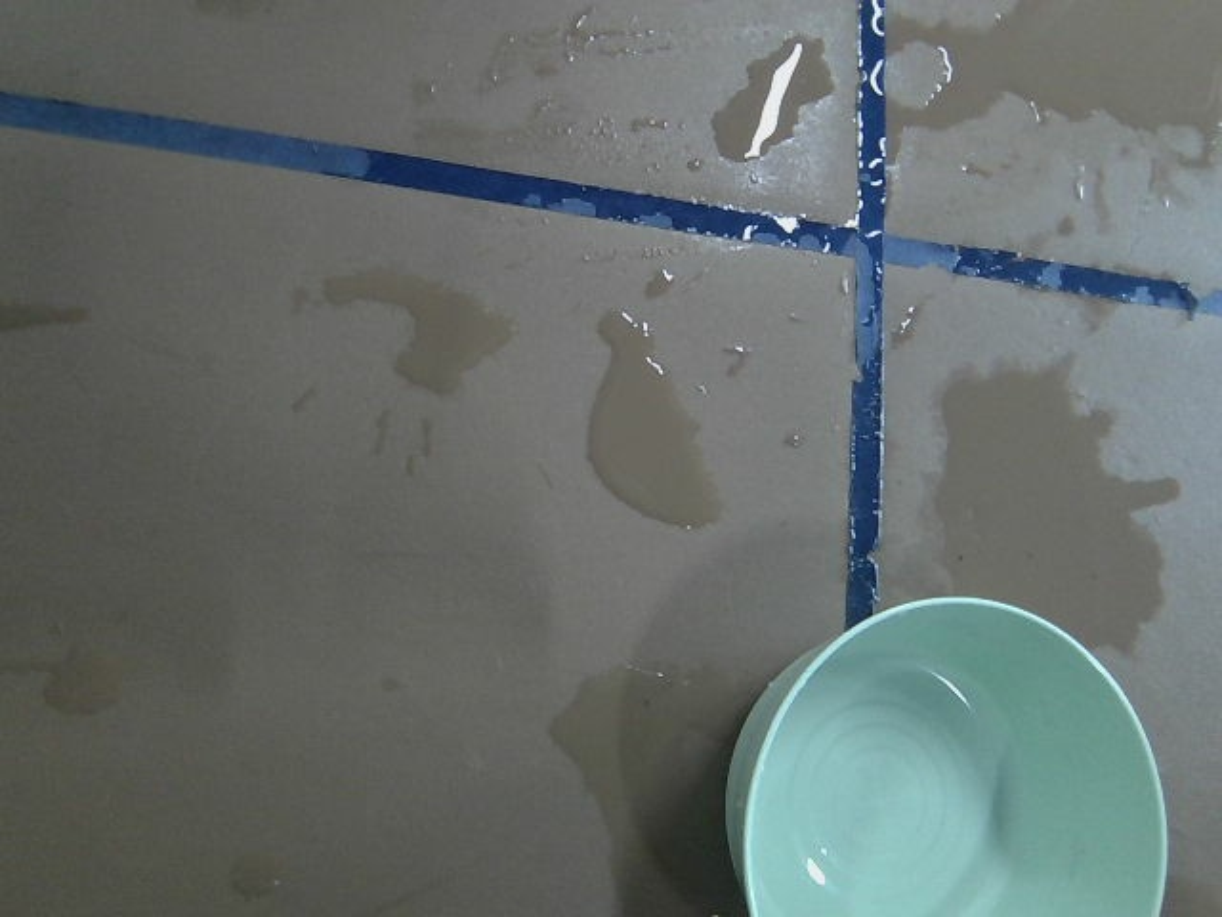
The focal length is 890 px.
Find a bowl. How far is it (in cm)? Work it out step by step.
Position in the image: (948, 759)
Endpoints: (734, 757), (1152, 757)
Size in the image = 1152 - 734 = 418 px
Physical size ~ 11.3 cm
Distance = focal length * physical size / size in the image = 890 * 11.3 / 418 = 24.1 cm
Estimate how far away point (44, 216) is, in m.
0.238
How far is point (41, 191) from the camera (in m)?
0.239
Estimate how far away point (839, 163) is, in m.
0.294
